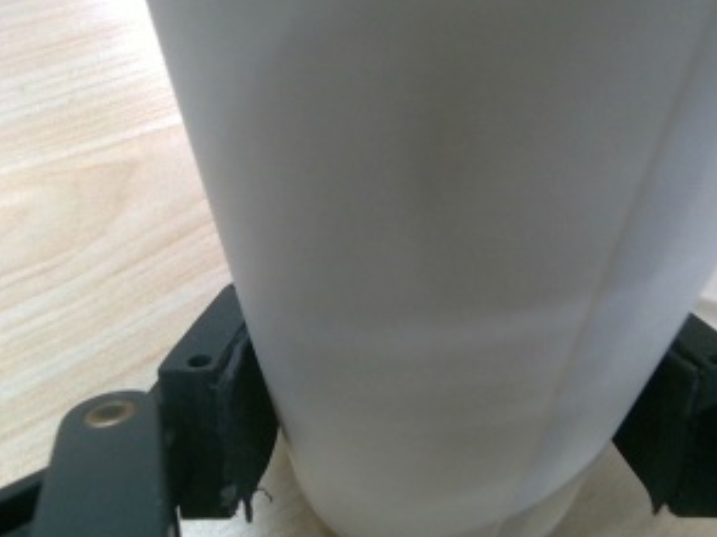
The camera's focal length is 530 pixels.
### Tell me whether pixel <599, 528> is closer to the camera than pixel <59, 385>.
yes

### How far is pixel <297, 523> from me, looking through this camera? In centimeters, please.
Around 9.8 cm.

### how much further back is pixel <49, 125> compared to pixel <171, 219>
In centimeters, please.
2.8 cm.

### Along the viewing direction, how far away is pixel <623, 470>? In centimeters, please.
Close to 10.1 cm.

